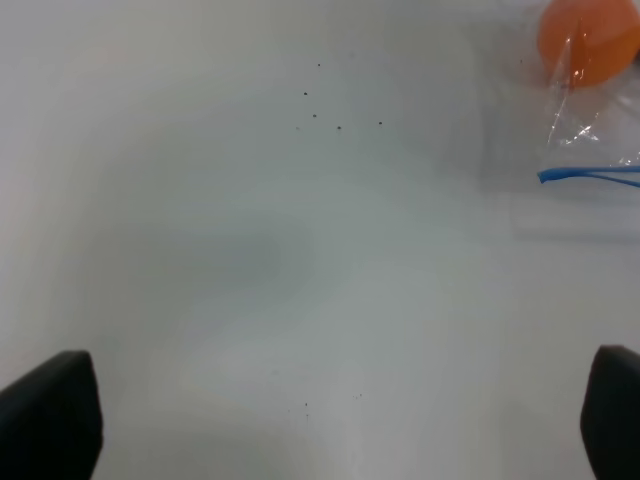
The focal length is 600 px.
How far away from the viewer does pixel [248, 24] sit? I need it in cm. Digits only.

53.2

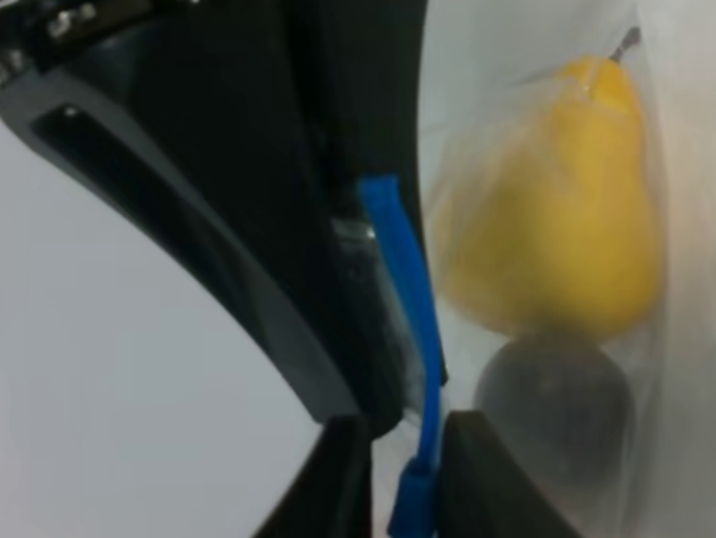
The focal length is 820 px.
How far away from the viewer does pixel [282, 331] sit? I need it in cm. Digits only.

10.1

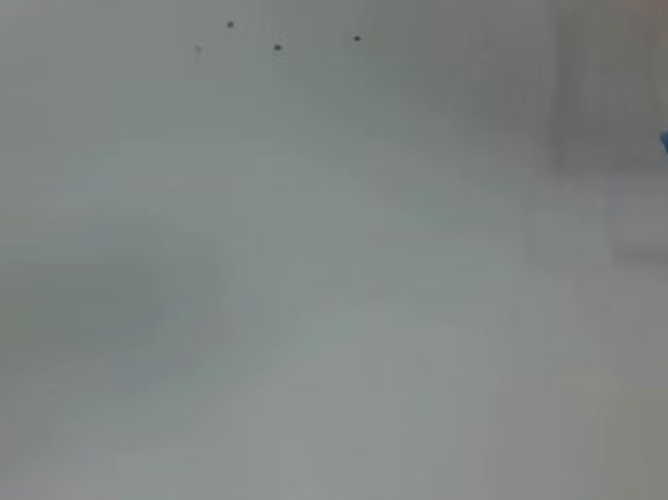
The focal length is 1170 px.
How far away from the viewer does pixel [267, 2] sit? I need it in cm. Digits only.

48.4

